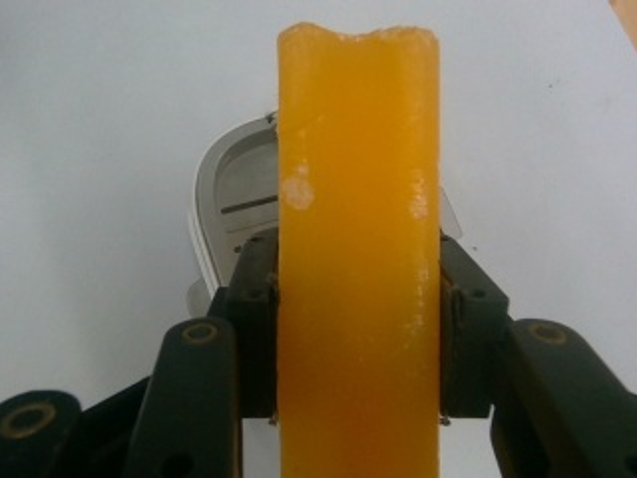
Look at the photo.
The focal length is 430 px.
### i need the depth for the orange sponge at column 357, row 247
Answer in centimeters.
7.8 centimeters

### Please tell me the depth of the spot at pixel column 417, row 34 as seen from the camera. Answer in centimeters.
7.7 centimeters

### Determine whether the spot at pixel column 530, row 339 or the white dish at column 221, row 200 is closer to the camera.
the spot at pixel column 530, row 339

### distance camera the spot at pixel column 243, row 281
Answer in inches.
3.3 inches

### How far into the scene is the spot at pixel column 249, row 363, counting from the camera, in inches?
3.1 inches

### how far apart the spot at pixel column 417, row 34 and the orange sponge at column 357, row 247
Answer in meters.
0.039 meters

